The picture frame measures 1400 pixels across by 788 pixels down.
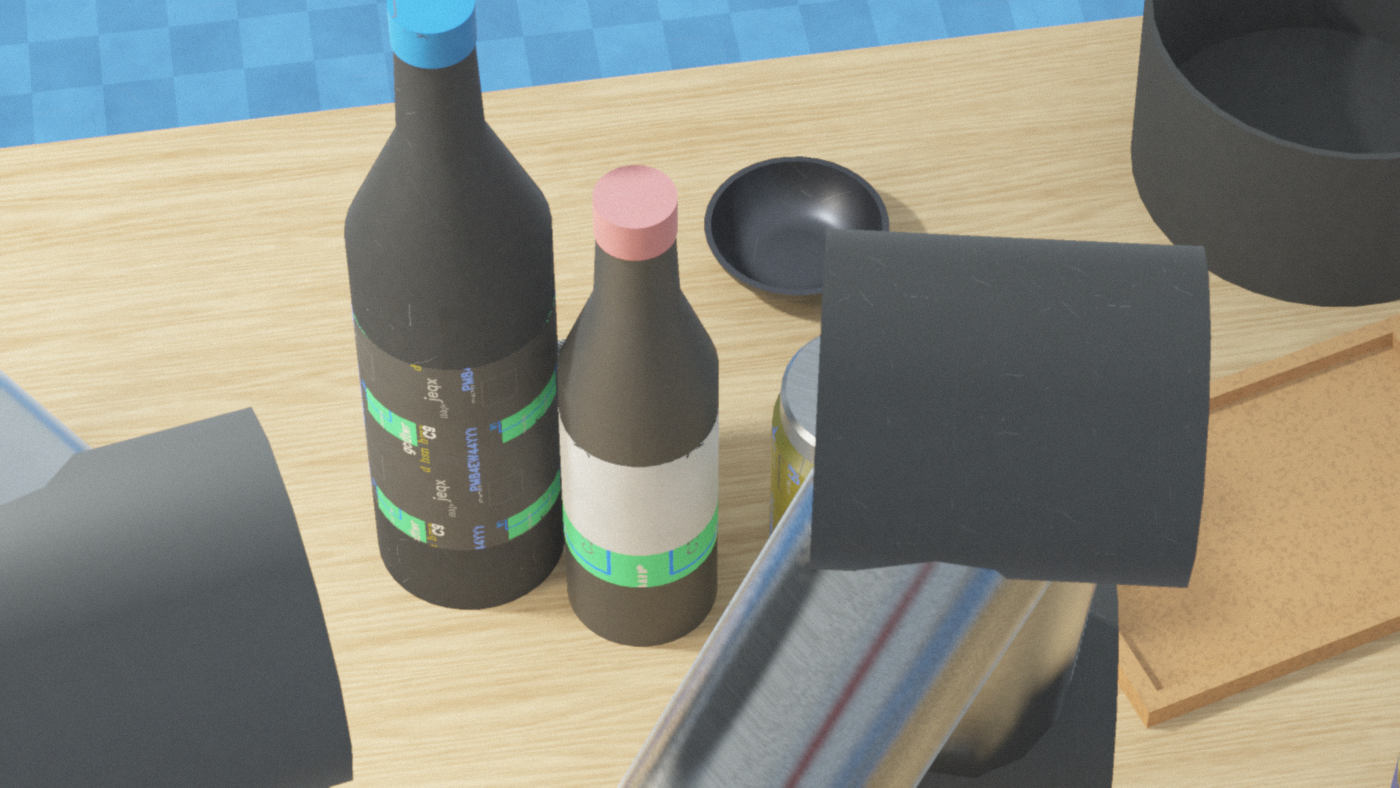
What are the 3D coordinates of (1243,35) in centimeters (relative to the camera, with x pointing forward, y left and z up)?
(167.4, -24.4, 16.1)

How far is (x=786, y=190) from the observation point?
1603 millimetres

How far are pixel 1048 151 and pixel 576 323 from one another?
0.344m

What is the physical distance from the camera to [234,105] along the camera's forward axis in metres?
2.691

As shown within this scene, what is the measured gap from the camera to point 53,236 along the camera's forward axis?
1.603 meters

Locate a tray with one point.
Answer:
(1280,530)

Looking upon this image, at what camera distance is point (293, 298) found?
1.581 m

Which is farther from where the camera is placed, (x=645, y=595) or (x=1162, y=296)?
(x=645, y=595)

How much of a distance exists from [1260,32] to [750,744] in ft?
2.521

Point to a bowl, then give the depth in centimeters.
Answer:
(787, 223), 160.3 centimeters

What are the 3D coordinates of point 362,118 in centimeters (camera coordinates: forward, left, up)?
(164.7, 14.9, 12.2)

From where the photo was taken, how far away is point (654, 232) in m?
1.302

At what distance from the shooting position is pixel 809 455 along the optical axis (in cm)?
139.9

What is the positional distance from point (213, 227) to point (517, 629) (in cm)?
25.3

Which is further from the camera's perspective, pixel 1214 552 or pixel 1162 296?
pixel 1214 552

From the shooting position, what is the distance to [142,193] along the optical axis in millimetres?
1619

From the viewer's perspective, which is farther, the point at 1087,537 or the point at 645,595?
the point at 645,595

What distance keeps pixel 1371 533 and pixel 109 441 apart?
51.5 centimetres

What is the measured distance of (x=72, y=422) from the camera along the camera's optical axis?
153.9cm
